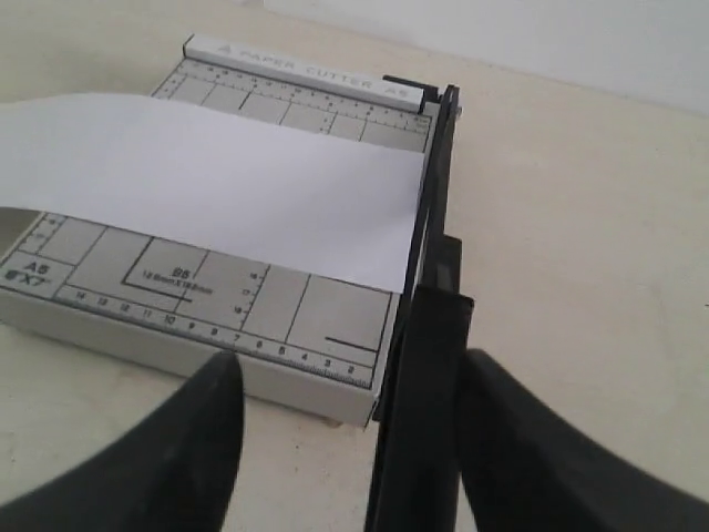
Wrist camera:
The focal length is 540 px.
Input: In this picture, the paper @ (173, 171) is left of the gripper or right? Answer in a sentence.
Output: Measured against the claw, the paper @ (173, 171) lies left.
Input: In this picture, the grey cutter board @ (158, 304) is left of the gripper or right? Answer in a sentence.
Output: Measured against the claw, the grey cutter board @ (158, 304) lies left.
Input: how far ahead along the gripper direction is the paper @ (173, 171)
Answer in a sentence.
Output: The along-axis distance from the fingertips to the paper @ (173, 171) works out to 191 mm.
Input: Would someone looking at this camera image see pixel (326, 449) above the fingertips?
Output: No.
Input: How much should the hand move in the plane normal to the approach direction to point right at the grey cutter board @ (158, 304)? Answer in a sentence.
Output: To line the gripper up with the grey cutter board @ (158, 304) in its own frame, it should move 83 mm to the left and 37 mm down.
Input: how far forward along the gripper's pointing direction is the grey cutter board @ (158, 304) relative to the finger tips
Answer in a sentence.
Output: Projected onto the approach axis, the distance from the fingertips to the grey cutter board @ (158, 304) comes to 115 mm.
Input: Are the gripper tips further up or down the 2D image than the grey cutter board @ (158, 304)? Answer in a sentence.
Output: In the 2D image, the gripper tips appear further down.
